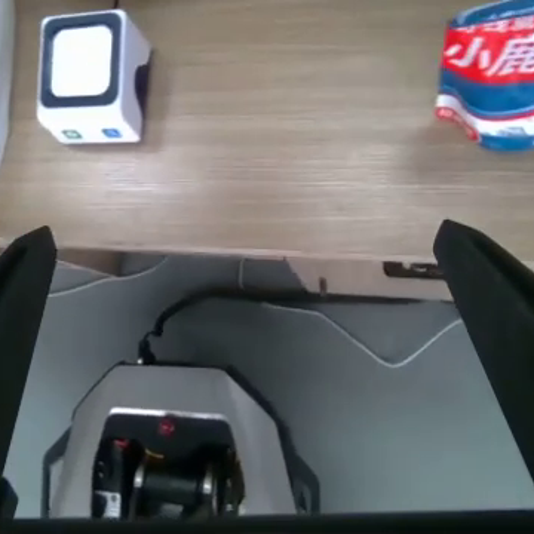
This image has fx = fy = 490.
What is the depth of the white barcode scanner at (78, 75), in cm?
48.1
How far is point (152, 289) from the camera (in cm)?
122.8
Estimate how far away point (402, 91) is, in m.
0.438
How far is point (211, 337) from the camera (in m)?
1.194
